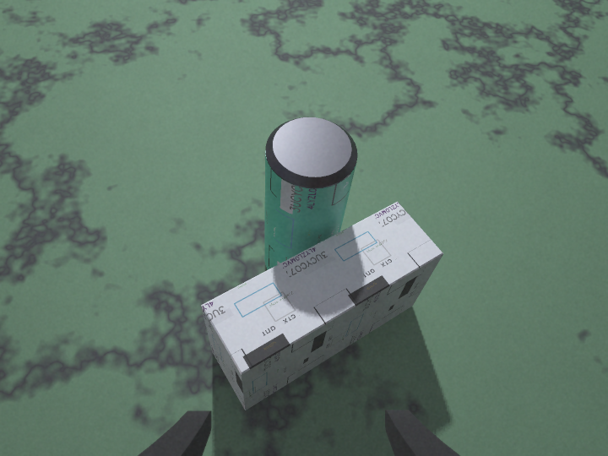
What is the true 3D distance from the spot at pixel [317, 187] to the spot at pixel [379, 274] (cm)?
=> 7
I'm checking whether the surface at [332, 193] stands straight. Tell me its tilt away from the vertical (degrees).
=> 0
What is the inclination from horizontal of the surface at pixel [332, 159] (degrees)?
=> 0
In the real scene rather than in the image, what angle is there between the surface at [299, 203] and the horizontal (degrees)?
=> 90
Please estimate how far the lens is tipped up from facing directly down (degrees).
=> 33
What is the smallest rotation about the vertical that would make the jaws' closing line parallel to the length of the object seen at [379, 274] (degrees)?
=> 33
